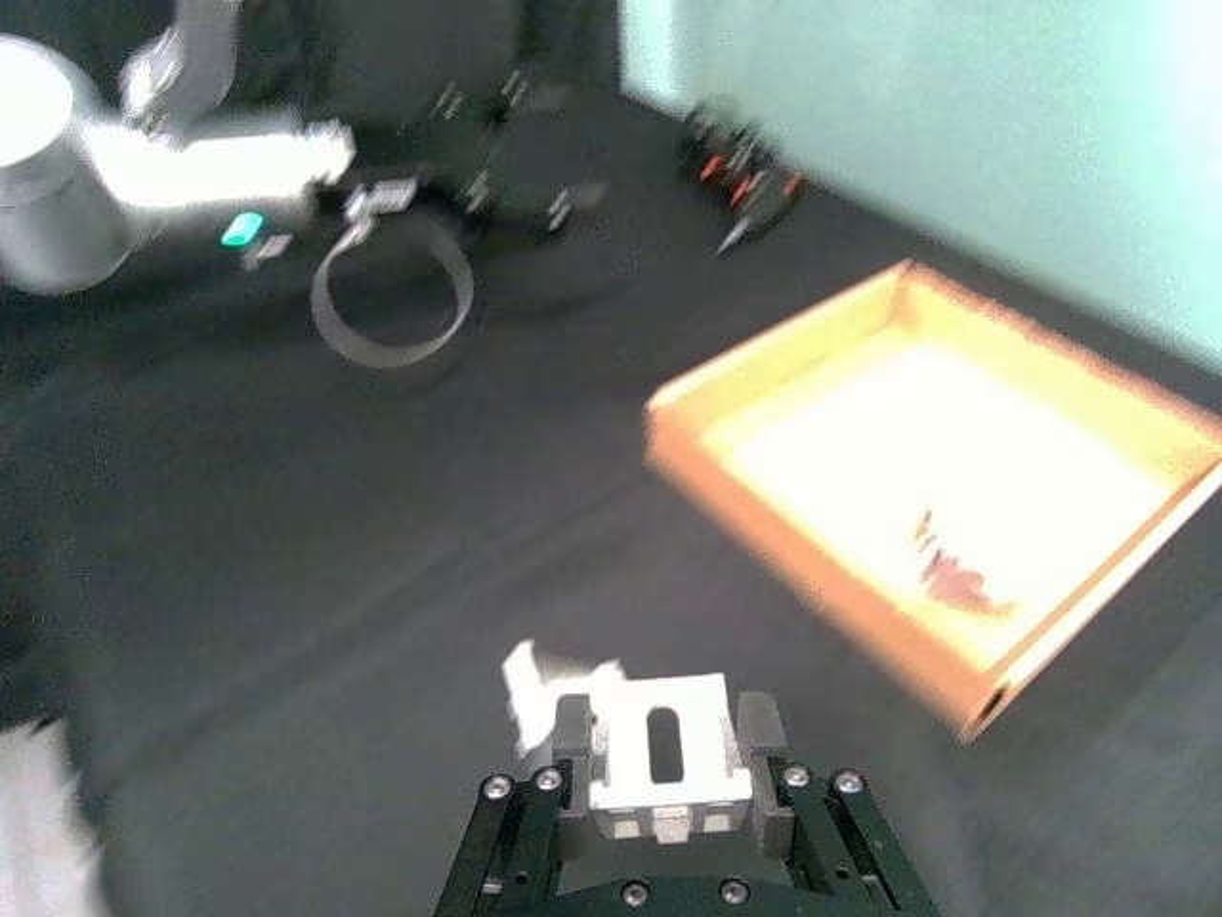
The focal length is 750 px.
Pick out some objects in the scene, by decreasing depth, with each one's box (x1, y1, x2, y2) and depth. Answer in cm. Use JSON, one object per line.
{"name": "black orange tool", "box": [680, 105, 806, 254], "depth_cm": 56.7}
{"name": "wooden tray", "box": [647, 262, 1222, 741], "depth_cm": 38.4}

